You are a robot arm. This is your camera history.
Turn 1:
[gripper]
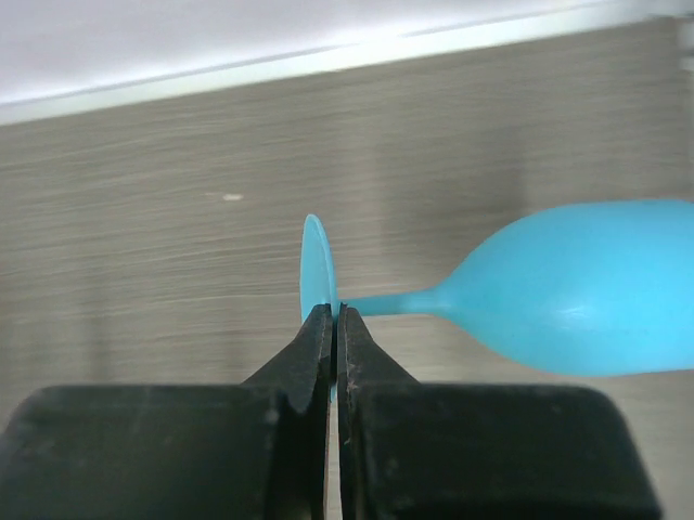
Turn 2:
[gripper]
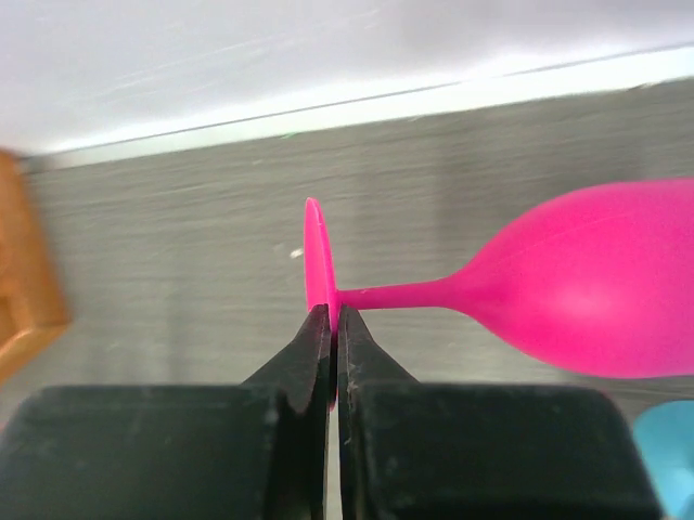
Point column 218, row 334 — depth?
Approx. 40.9 centimetres

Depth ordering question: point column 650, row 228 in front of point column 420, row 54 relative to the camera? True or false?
True

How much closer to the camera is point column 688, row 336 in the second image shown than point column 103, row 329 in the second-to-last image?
29.2 centimetres

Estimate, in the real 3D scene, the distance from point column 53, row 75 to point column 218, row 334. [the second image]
Approx. 25.6 centimetres

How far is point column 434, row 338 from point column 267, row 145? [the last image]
Approx. 22.7 centimetres

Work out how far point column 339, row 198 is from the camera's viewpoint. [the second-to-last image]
Approx. 38.5 centimetres

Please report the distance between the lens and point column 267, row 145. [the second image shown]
Approx. 39.2 centimetres

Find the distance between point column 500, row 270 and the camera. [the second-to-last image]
Approx. 16.2 centimetres

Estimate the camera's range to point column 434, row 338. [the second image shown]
Approx. 32.3 centimetres

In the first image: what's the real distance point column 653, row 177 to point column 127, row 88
Approx. 48.9 centimetres

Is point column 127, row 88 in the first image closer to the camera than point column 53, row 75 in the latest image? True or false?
False

